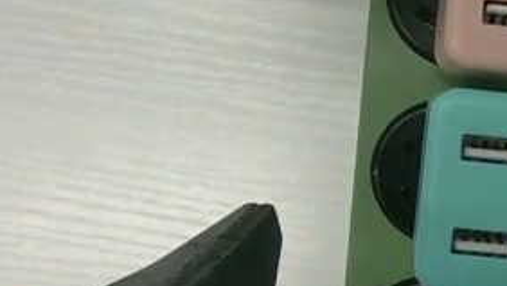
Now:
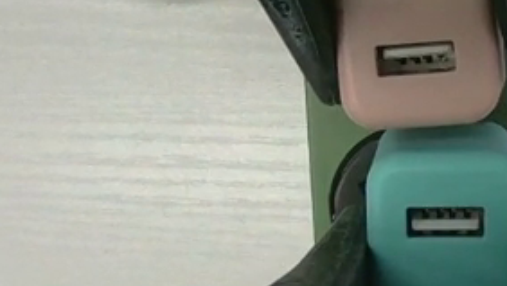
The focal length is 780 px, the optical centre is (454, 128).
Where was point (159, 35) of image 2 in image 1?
[229, 21]
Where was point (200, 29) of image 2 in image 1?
[268, 21]
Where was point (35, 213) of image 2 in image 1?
[80, 170]
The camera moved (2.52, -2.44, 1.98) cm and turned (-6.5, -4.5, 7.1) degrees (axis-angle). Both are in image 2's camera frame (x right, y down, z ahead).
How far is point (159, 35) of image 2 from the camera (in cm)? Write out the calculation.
Same point in image 1: (229, 21)
Lens distortion: small
Corrected for the turn = (229, 21) rotated by (6.5, 4.5, -7.1) degrees = (273, -42)
Shift in x = 273 - 159 = 114 px
Pixels from centre = 273 - 454 = -181 px
Depth = (focal length * move right - pixels from centre * move ahead) / shift = (780 * 2.52 - (-181) * 1.98) / 114 = (1965.6 - (-358.38)) / 114 = 2323.98 / 114 = 20.4 cm
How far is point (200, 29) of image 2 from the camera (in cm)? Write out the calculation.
Same point in image 1: (268, 21)
Lens distortion: small
Corrected for the turn = (268, 21) rotated by (6.5, 4.5, -7.1) degrees = (311, -48)
Shift in x = 311 - 200 = 111 px
Pixels from centre = 311 - 454 = -143 px
Depth = (focal length * move right - pixels from centre * move ahead) / shift = (780 * 2.52 - (-143) * 1.98) / 111 = (1965.6 - (-283.14)) / 111 = 2248.74 / 111 = 20.3 cm
